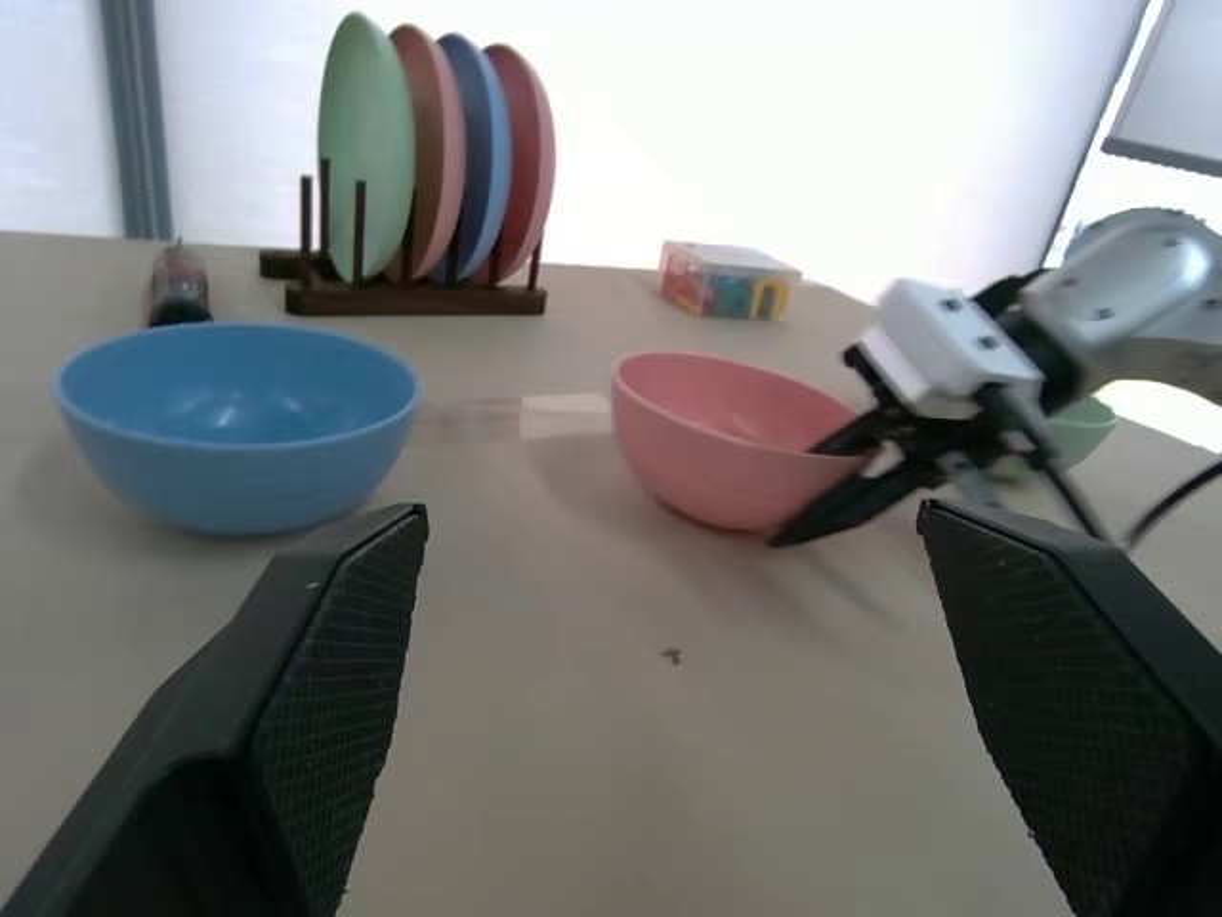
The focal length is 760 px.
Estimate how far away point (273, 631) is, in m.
0.066
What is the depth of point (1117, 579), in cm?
7.1
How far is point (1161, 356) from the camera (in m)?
0.289
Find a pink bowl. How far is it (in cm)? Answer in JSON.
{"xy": [728, 409], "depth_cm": 42.8}
